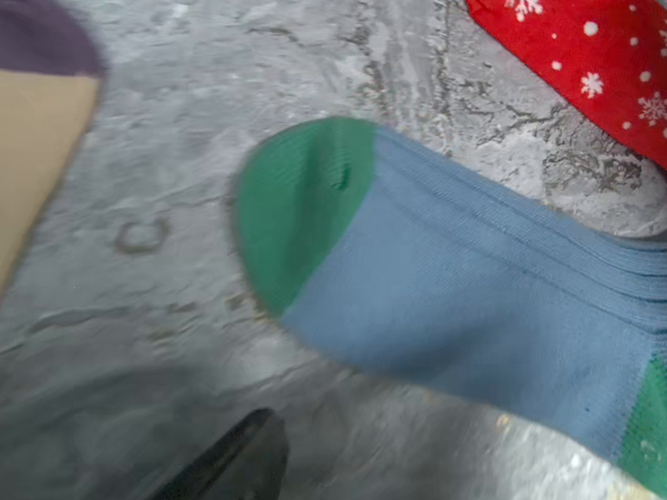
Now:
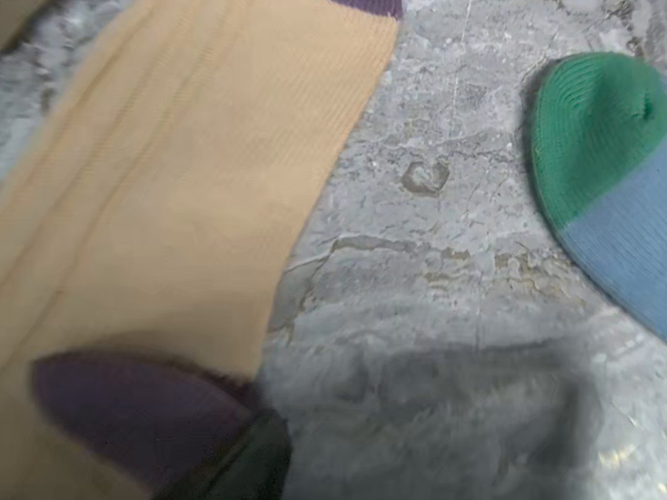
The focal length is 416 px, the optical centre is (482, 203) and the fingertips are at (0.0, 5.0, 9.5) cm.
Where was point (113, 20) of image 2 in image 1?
out of view
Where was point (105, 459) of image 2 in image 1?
out of view
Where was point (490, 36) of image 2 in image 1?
[214, 80]
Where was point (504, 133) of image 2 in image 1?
[234, 176]
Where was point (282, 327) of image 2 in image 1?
out of view
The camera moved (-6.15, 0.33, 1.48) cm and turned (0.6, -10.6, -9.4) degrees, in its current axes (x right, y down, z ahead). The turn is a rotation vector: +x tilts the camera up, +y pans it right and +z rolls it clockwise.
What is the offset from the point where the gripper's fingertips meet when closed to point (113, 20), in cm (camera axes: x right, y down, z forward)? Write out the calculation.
Same point in image 1: out of view, so can't triangulate
Depth by eye ≈ 11.9 cm
Right of the camera ≈ -10.6 cm
Down from the camera ≈ -4.9 cm
Offset = (right, down, depth) - fingertips = (-10.6, -4.9, 11.9) - (0.0, 5.0, 9.5) = (-10.6, -9.9, 2.4) cm
Between the fingers? no
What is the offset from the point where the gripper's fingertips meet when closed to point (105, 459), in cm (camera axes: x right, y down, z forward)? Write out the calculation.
Same point in image 1: out of view, so can't triangulate
Depth by eye ≈ 9.3 cm
Right of the camera ≈ -8.4 cm
Down from the camera ≈ 5.4 cm
Offset = (right, down, depth) - fingertips = (-8.4, 5.4, 9.3) - (0.0, 5.0, 9.5) = (-8.4, 0.4, -0.2) cm
Between the fingers? no
